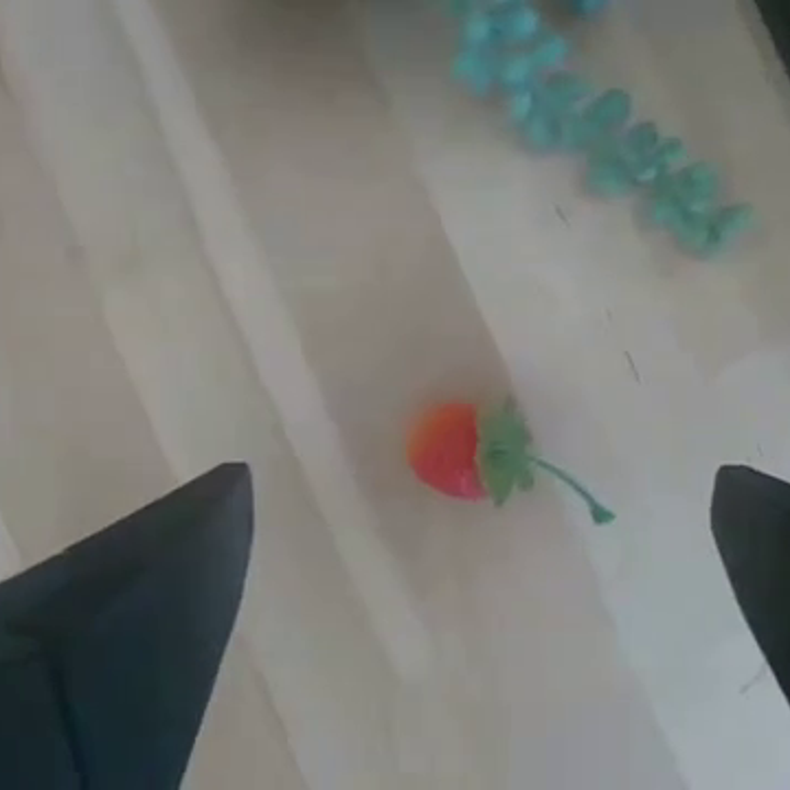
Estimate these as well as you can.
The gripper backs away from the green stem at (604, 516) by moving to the left.
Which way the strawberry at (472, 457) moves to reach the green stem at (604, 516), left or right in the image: right.
